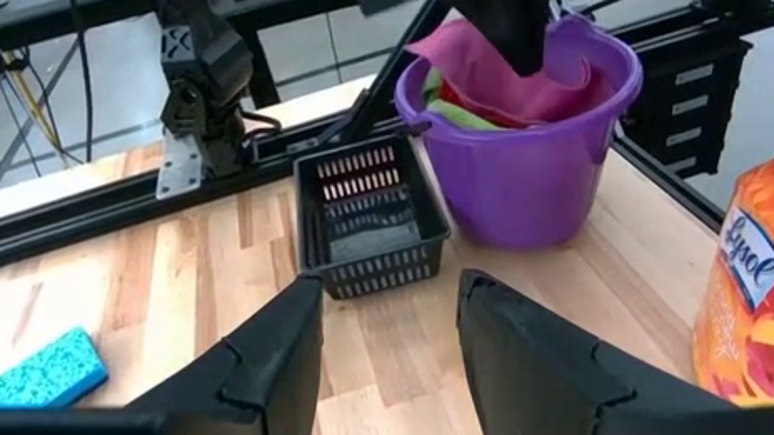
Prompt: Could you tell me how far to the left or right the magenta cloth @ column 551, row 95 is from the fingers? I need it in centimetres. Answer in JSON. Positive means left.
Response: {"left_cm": -13.6}

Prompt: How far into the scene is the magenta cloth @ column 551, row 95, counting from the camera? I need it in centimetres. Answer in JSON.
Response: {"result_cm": 38.1}

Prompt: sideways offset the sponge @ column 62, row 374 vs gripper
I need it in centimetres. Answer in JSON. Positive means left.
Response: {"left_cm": 22.8}

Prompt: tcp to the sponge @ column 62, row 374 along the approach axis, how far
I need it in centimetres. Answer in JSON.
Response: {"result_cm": 24.6}

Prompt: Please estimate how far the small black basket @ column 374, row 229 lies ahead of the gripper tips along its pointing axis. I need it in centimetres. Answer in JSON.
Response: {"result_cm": 35.2}

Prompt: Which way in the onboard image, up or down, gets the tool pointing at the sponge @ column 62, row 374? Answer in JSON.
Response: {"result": "down"}

